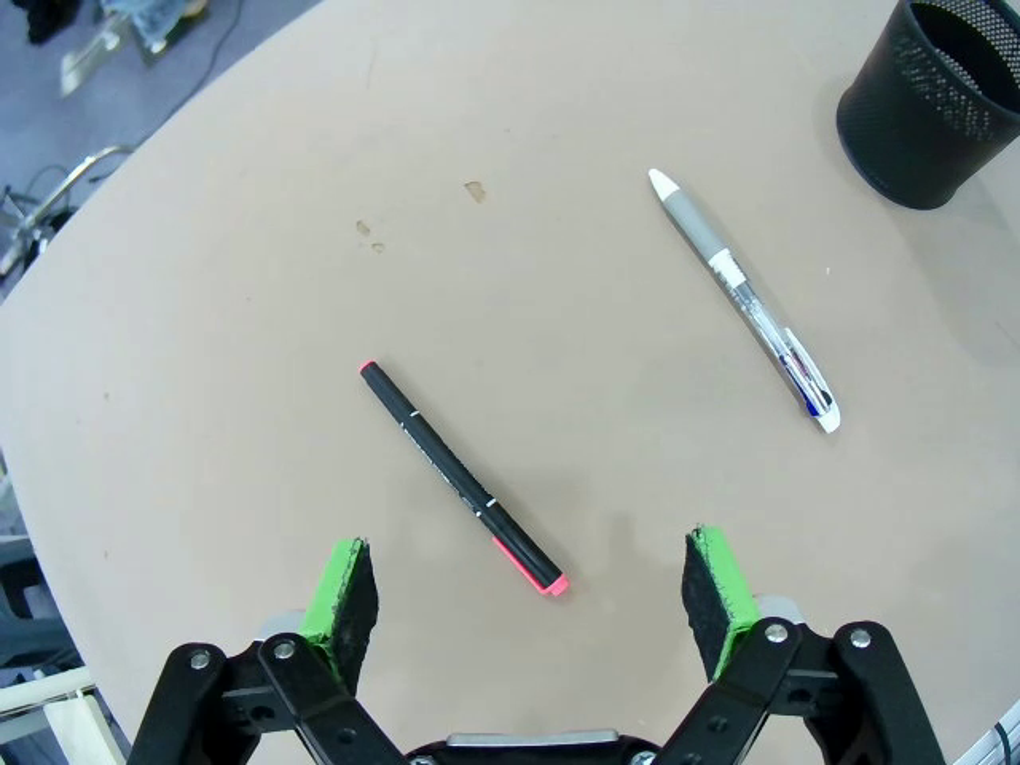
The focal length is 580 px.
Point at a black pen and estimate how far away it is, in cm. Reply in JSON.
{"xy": [458, 477], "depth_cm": 24.2}
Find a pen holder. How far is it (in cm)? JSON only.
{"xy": [934, 94], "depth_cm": 15.9}
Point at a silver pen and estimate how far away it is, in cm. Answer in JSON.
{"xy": [745, 297], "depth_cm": 23.5}
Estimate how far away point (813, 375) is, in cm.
22.7
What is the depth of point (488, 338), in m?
0.257
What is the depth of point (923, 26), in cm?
17.2
